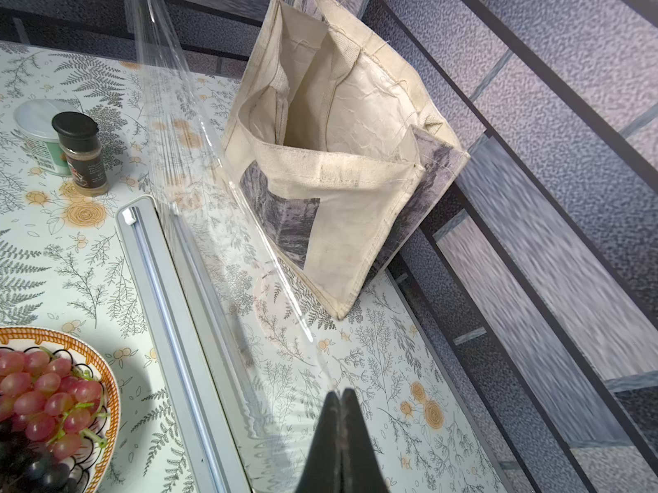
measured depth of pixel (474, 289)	472 mm
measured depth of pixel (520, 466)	460 mm
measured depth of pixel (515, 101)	382 mm
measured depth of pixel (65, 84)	496 mm
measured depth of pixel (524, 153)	384 mm
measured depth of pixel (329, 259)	394 mm
